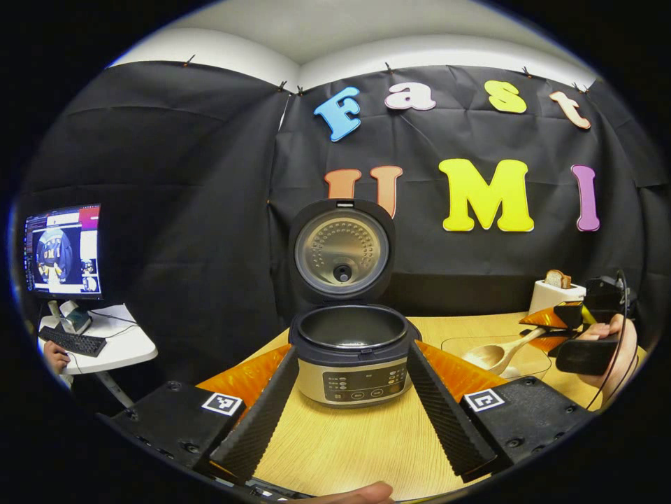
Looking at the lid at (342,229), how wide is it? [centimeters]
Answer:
20.3 cm.
